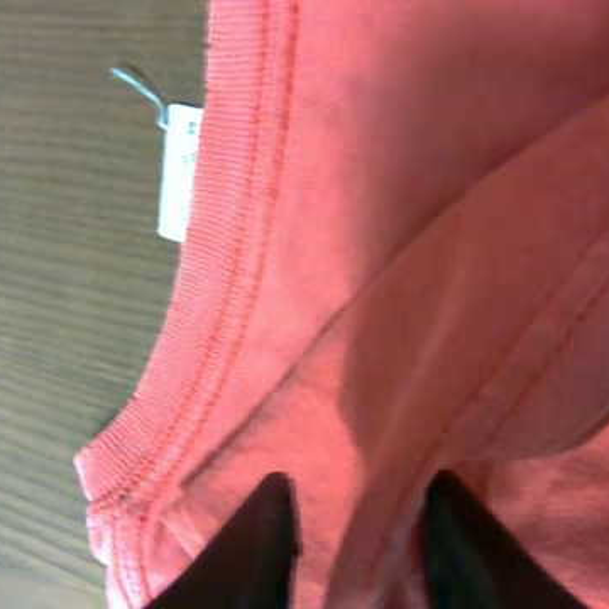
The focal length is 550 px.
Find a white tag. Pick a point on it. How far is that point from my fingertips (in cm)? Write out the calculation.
Where the fingertips would meet: at (356, 500), depth ≈ 9.5 cm
White tag: at (185, 115), depth ≈ 12.8 cm
Forward = object depth - fingertip depth = 12.8 - 9.5 = 3.3 cm
Right of the fingertips ≈ -4.0 cm
Down from the fingertips ≈ -7.8 cm
Distance = sqrt(forward^2 + right^2 + down^2) = sqrt(3.3^2 + (-4.0)^2 + (-7.8)^2) = 9.4 cm
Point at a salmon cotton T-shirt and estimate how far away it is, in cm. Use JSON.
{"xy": [538, 273], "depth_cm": 11.0}
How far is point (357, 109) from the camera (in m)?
0.12
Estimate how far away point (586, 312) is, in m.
0.11
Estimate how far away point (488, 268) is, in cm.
11.4
